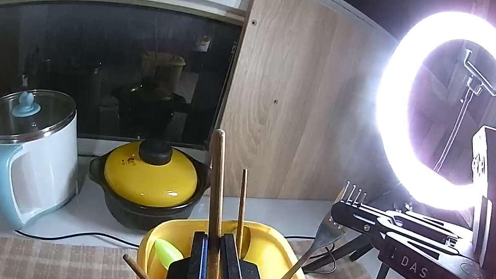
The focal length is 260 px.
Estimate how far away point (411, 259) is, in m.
0.101
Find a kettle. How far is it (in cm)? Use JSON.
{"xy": [27, 131], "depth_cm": 25.9}
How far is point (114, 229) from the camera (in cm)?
36.4
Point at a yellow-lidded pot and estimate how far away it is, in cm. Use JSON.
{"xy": [149, 173], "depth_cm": 34.4}
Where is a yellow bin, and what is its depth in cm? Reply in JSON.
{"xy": [267, 247], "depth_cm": 25.3}
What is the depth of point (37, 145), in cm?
26.9
